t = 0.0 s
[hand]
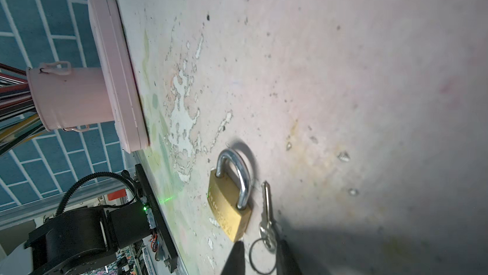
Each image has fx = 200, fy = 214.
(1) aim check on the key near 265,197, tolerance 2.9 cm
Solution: yes
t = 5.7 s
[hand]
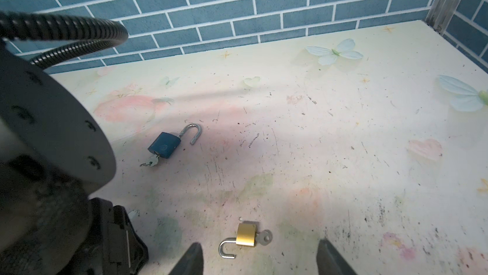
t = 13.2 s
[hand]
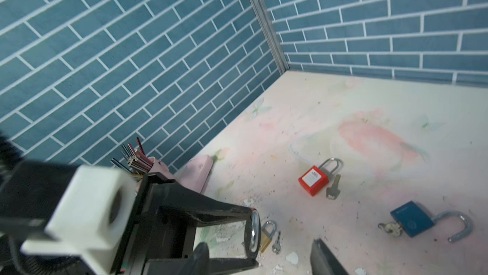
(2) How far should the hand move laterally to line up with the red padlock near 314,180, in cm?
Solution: 11.5 cm right
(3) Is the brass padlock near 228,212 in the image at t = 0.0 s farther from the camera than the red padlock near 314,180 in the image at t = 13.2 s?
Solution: no
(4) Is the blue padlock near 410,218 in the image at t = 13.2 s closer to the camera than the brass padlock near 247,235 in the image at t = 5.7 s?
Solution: no
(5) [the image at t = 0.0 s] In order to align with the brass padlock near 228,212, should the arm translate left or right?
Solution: left
